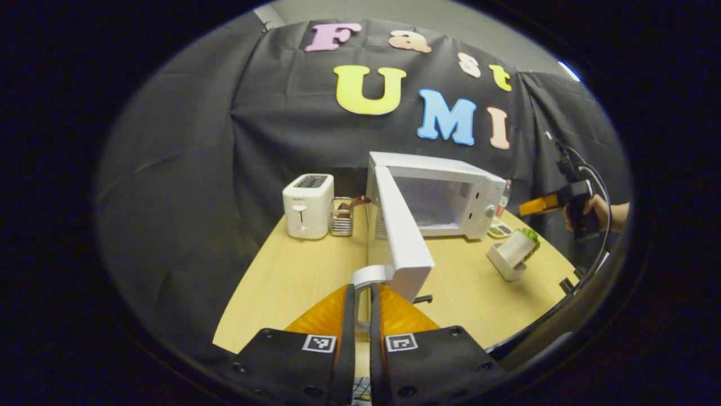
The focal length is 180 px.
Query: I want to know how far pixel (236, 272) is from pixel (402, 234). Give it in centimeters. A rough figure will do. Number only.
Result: 95
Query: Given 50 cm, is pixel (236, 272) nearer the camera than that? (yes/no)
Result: no
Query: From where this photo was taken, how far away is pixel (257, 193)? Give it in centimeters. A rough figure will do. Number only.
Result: 84
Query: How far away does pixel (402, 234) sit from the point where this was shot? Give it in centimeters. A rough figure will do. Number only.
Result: 15
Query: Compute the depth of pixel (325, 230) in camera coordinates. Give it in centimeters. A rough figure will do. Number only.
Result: 57
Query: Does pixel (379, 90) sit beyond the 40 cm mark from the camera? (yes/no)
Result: yes
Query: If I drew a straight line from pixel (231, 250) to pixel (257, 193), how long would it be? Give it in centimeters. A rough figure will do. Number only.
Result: 37
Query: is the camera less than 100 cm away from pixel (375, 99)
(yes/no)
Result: yes
